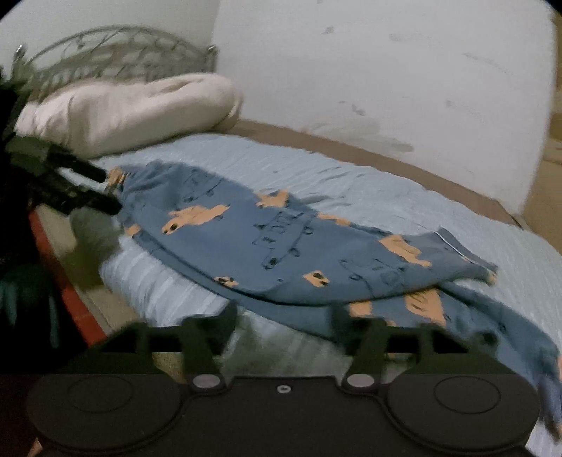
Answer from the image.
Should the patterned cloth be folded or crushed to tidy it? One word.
Folded
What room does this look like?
A bedroom
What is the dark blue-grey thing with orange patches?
It is a piece of patterned fabric, spread out loosely.
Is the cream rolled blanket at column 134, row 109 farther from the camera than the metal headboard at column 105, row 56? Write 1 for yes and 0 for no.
0
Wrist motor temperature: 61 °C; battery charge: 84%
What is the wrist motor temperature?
The wrist motor temperature is 61 °C.
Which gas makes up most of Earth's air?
Nitrogen
